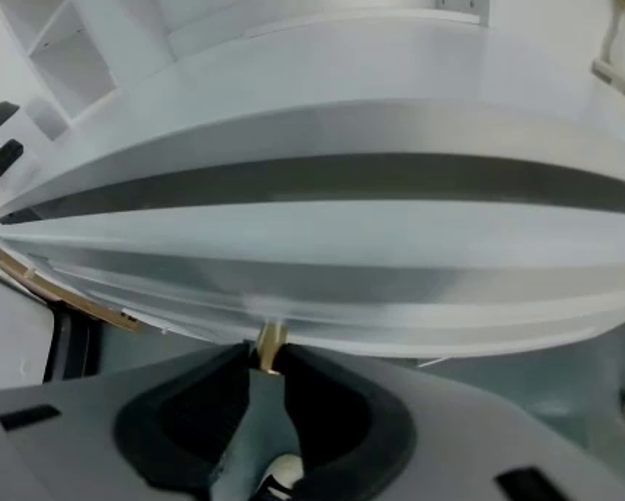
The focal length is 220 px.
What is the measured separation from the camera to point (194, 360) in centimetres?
7.5

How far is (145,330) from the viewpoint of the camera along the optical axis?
73.6 centimetres

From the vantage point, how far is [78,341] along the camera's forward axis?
2.020 ft

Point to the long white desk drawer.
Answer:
(357, 289)

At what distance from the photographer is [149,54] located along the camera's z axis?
325mm

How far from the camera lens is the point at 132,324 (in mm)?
736

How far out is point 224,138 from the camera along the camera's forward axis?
0.069 m

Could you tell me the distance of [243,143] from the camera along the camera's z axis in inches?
2.82

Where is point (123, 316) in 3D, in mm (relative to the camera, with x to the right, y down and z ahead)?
(-769, 292, 690)

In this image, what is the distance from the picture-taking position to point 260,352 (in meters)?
0.099

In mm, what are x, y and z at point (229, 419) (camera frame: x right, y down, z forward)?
(-32, 75, 79)

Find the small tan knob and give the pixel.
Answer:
(270, 339)
